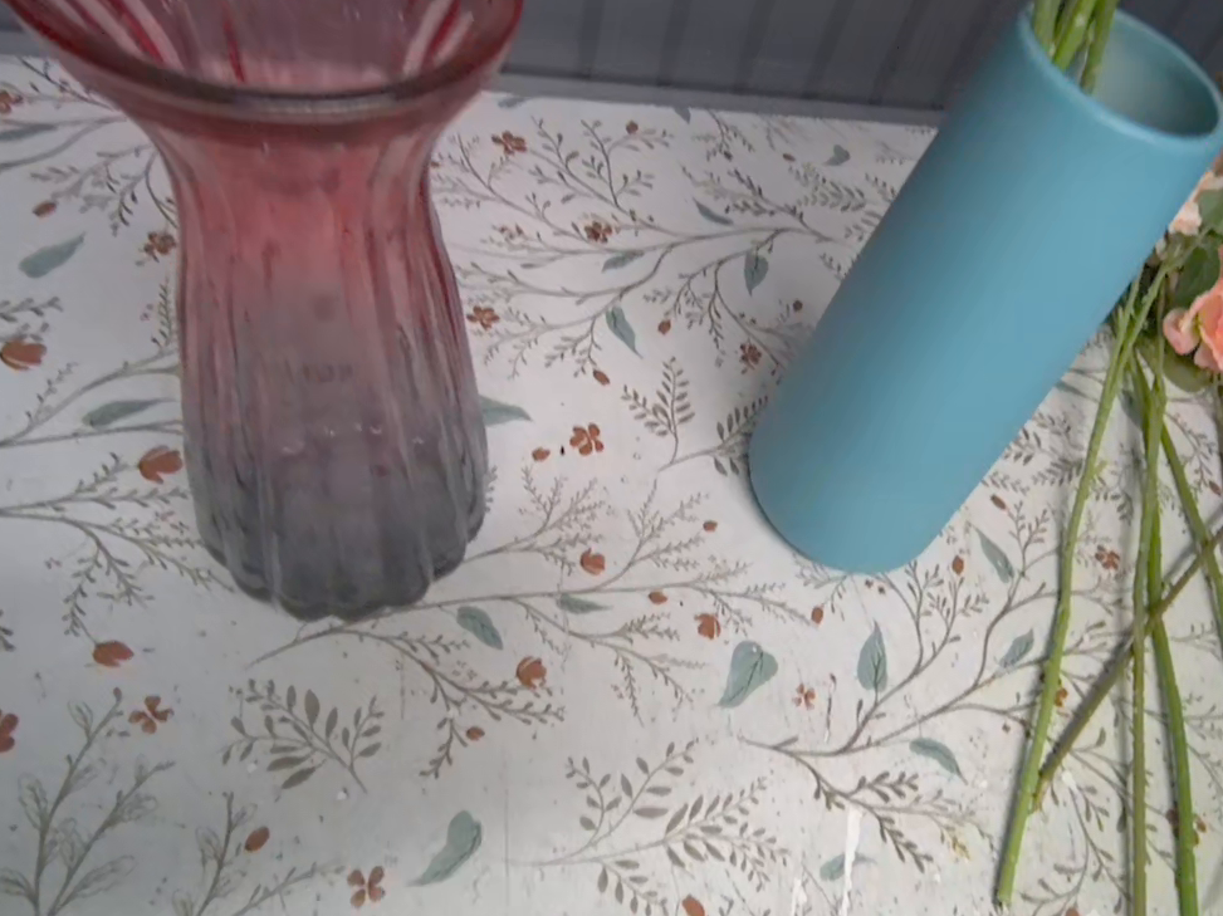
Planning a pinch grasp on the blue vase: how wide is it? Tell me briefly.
For the blue vase, the width is 7.9 centimetres.

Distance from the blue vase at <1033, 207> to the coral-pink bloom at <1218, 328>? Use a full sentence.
The segment joining the coral-pink bloom at <1218, 328> and the blue vase at <1033, 207> has a length of 33.0 centimetres.

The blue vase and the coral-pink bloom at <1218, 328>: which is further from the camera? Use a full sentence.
Of the blue vase and the coral-pink bloom at <1218, 328>, the more distant from the viewpoint is the coral-pink bloom.

